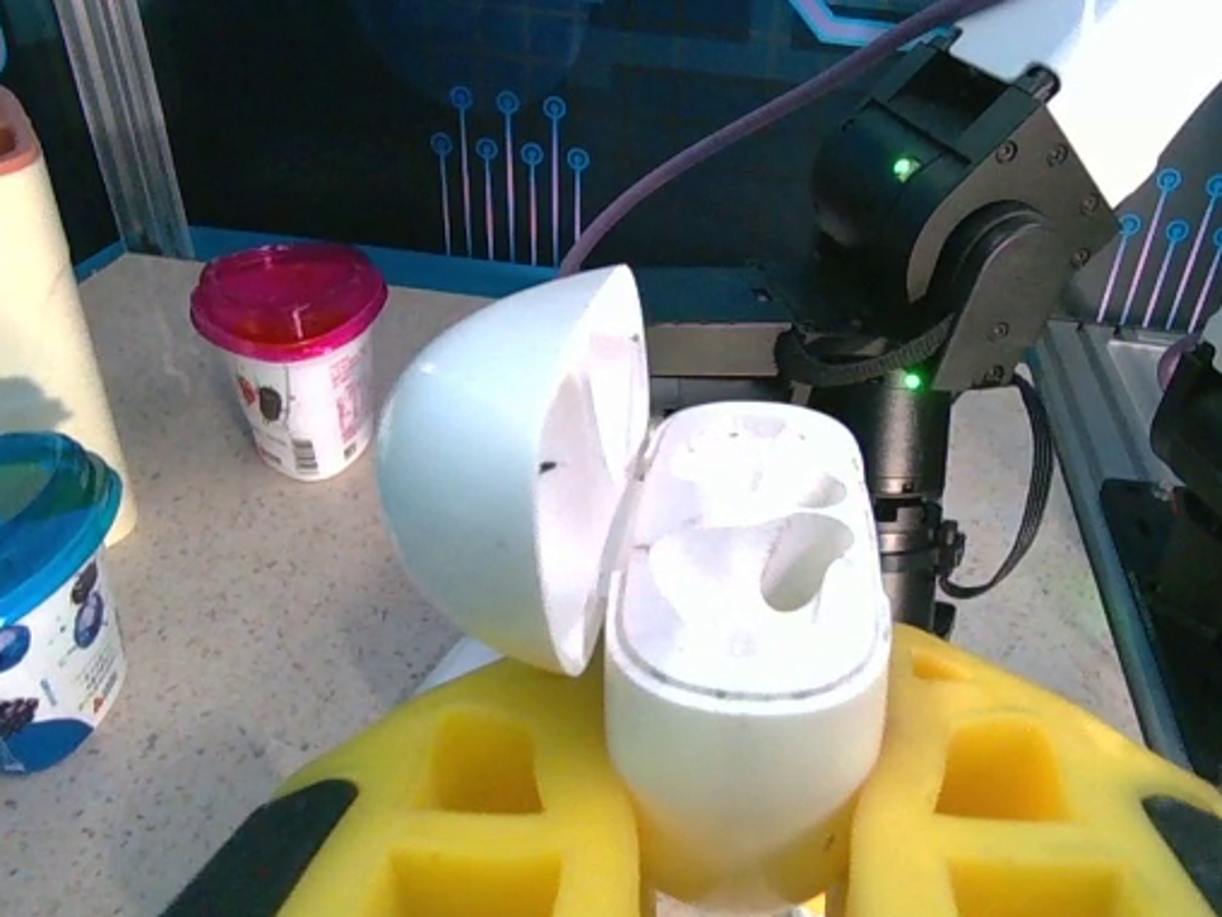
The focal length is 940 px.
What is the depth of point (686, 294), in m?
0.277
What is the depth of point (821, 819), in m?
0.063
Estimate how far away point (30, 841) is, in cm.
34.0
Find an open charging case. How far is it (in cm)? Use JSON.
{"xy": [746, 660], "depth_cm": 6.0}
